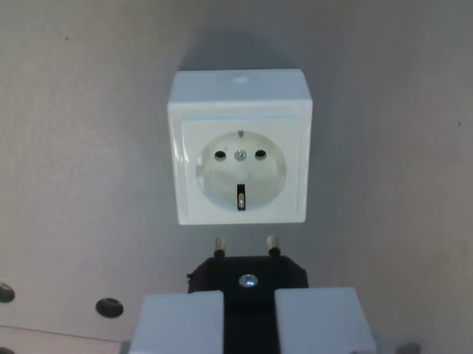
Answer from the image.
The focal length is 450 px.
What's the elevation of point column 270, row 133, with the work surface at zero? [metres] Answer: 0.050 metres.
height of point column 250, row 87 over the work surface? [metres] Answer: 0.030 metres.
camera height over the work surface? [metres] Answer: 0.223 metres.
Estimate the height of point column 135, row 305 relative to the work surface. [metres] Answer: 0.000 metres.
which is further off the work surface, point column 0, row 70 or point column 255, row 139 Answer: Point column 255, row 139.
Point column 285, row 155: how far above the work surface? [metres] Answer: 0.048 metres.
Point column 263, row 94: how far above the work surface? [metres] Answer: 0.040 metres.
